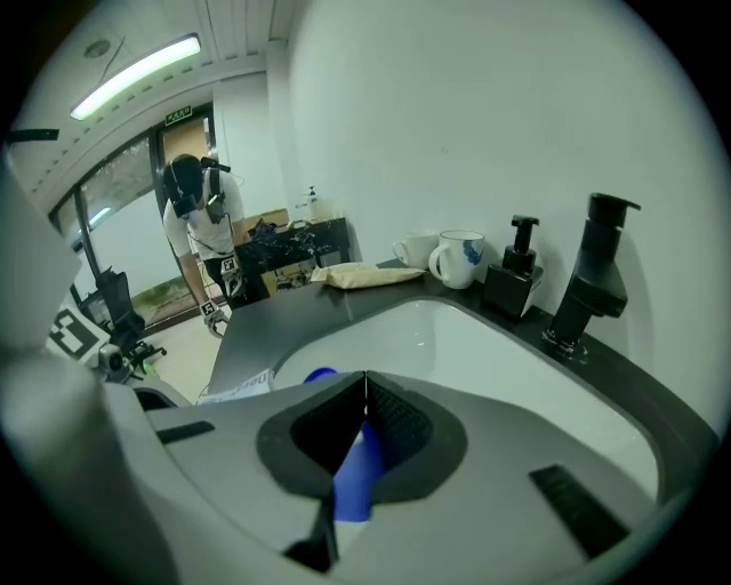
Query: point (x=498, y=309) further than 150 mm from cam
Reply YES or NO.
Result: YES.
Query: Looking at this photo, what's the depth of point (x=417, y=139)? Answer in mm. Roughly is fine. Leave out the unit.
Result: 299
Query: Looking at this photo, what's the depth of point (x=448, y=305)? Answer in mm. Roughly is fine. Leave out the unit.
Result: 278
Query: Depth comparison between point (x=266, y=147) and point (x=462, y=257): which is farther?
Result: point (x=266, y=147)
